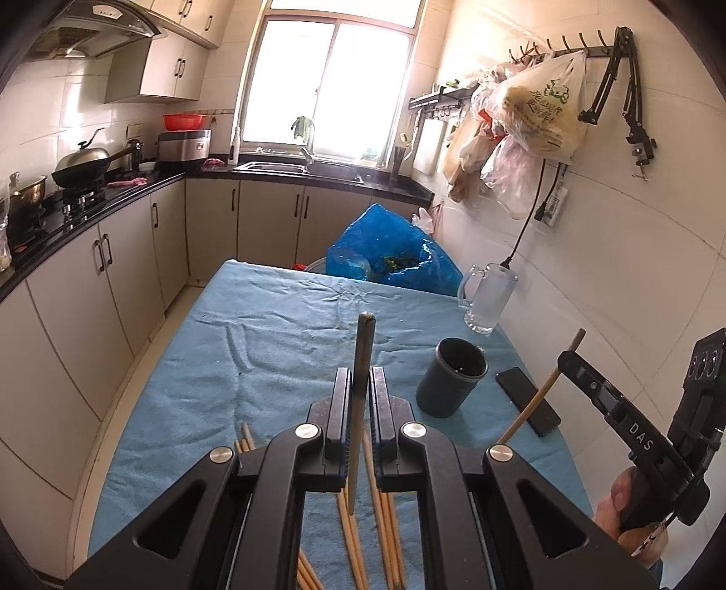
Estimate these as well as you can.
1. what is distance of the spot at x=204, y=361 to the camera
Reply in plain English.
That's 0.37 m.
2. Is the spot at x=325, y=350 more distant from the camera than 0.8 m? True or false?
False.
3. The spot at x=463, y=431 closer than 0.55 m to the lens? True or false?
True.
4. checking depth order, the spot at x=502, y=260 or the spot at x=259, y=245 nearer the camera? Reply in plain English.
The spot at x=502, y=260 is in front.
5. Give the depth of the spot at x=298, y=124 relative to the camera. Reply in plain English.
Estimated at 1.47 m.
6. Depth reading at the spot at x=401, y=295? Reply in plain English.
0.67 m.
